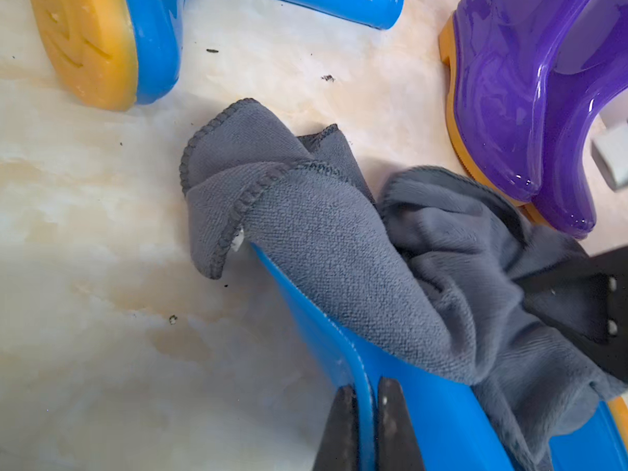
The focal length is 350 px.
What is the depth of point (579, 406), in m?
0.20
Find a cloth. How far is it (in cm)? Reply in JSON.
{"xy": [399, 279], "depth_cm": 12.8}
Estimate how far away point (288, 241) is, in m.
0.13
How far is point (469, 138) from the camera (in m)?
0.33
